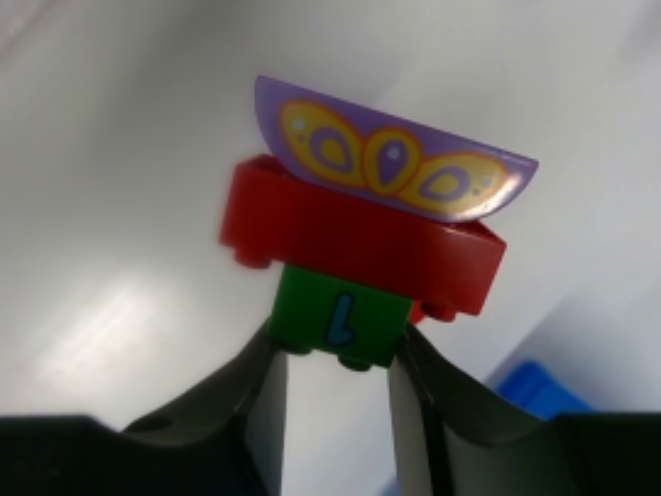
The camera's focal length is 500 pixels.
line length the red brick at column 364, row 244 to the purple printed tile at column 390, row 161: 0.019 m.
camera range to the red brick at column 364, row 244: 0.113 m.
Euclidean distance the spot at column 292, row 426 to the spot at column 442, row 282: 0.179 m.
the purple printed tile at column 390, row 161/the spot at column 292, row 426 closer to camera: The purple printed tile at column 390, row 161.
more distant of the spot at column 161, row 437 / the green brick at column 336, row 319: The green brick at column 336, row 319.
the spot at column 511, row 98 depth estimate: 0.254 m.
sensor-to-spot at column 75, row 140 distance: 0.210 m.
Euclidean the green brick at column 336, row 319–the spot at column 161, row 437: 0.056 m.
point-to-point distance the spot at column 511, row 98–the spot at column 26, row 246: 0.237 m.
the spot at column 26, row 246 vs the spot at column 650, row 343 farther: The spot at column 650, row 343.
